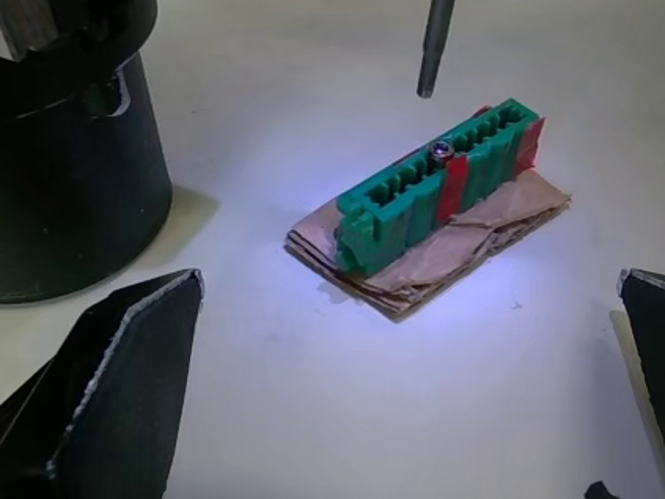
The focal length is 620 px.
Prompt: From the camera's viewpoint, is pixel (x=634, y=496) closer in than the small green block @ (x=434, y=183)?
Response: yes

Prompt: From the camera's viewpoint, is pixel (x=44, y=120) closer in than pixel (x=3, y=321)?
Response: yes

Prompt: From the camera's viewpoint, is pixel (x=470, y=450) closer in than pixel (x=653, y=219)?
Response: yes

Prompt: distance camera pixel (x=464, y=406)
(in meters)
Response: 0.096 meters

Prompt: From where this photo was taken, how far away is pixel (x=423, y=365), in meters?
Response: 0.100 meters

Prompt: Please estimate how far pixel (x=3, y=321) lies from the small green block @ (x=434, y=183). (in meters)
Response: 0.076 meters

